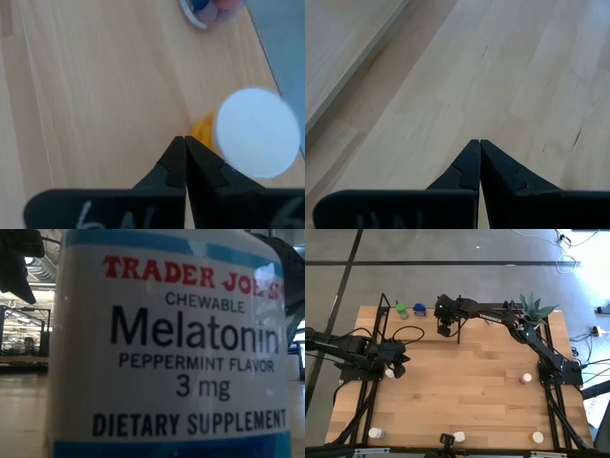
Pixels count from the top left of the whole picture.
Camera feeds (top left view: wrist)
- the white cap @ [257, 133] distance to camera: 0.110 metres.
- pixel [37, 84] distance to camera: 0.156 metres.
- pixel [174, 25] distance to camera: 0.174 metres.
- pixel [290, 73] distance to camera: 1.099 metres.
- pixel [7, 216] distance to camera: 0.178 metres.
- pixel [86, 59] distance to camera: 0.162 metres.
